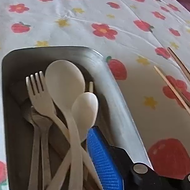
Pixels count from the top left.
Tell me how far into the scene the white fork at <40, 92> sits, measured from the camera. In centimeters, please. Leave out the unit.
20.9
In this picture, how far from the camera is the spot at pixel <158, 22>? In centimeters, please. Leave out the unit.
49.2
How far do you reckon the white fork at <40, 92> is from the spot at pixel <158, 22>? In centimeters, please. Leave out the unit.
41.3
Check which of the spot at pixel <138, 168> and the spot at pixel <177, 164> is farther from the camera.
spot at pixel <177, 164>
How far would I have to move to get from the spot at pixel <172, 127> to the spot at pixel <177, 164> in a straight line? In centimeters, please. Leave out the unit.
5.7
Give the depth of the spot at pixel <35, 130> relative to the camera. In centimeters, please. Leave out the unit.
20.9
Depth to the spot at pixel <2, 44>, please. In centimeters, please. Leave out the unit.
29.0
